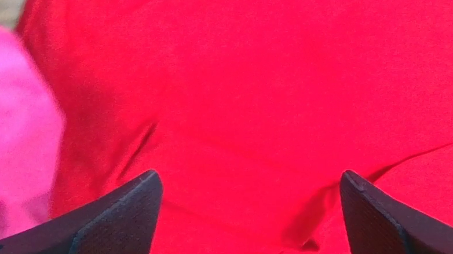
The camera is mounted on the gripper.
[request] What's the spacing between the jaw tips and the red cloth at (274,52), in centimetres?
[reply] 17
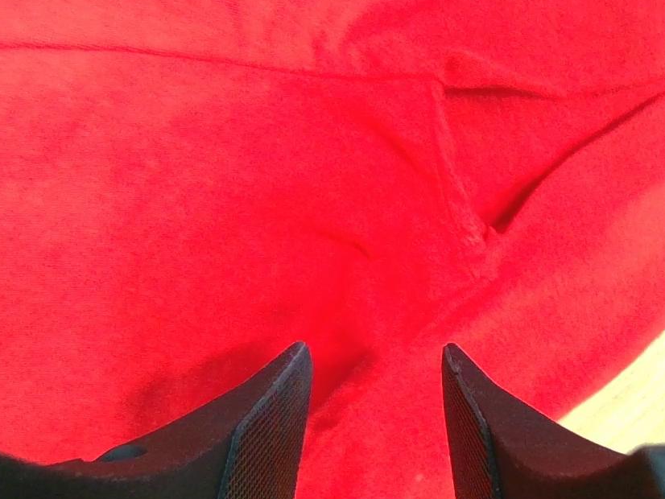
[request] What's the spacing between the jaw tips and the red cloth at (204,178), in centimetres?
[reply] 7
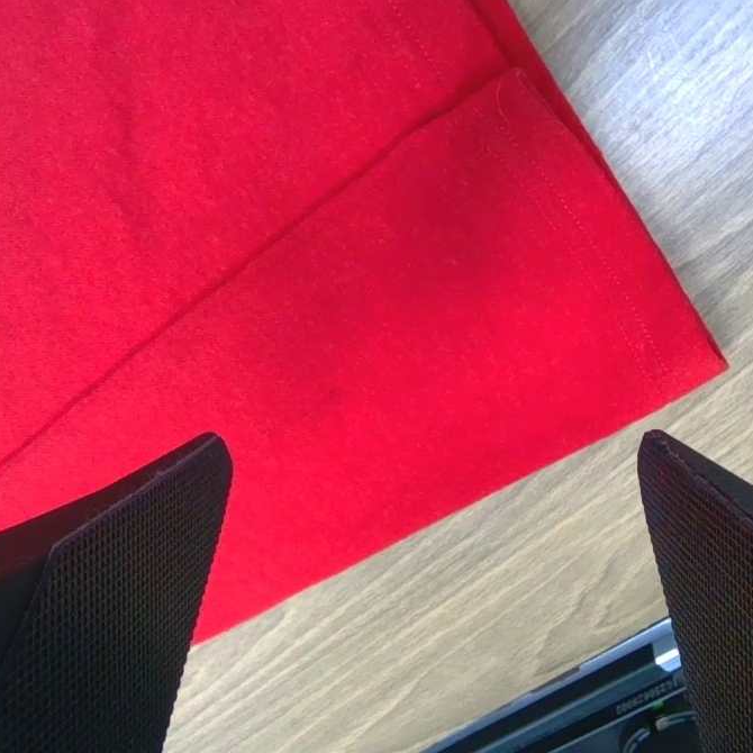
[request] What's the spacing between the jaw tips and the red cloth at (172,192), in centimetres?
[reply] 12
